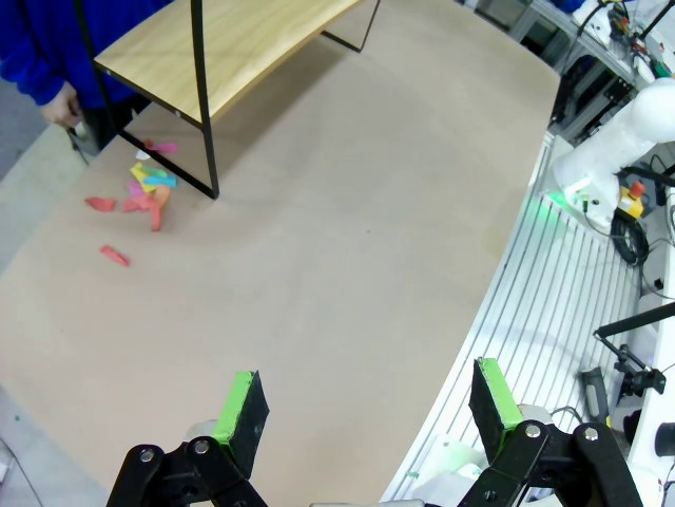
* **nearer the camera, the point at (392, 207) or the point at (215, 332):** point at (215, 332)
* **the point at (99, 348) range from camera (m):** 0.40
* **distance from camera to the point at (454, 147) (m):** 0.62
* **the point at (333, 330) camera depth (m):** 0.48
